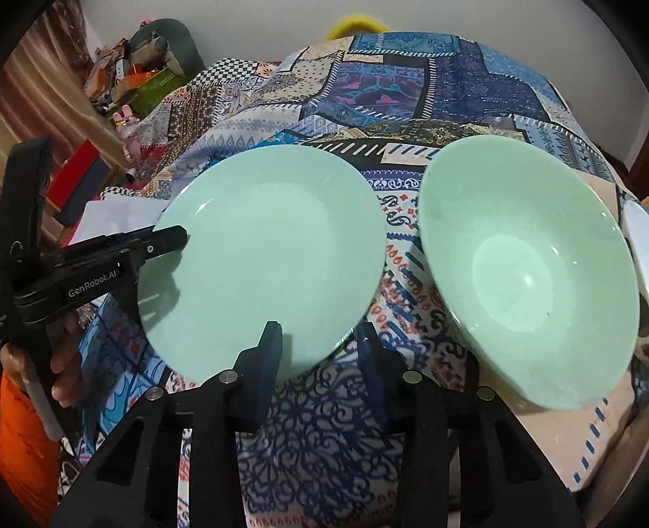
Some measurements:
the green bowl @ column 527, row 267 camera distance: 4.3 inches
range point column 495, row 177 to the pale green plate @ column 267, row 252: 5.8 inches
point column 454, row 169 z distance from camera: 4.0 inches
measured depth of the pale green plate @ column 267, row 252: 6.3 inches
